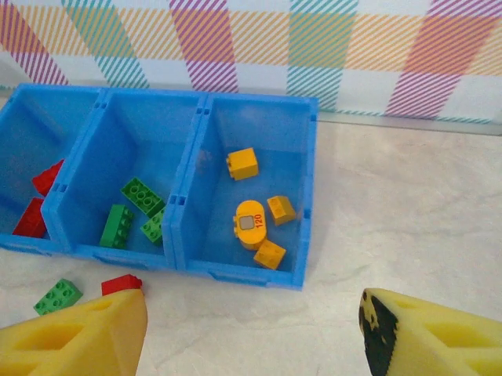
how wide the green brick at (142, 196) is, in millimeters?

32 millimeters

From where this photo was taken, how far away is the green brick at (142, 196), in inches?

18.5 inches.

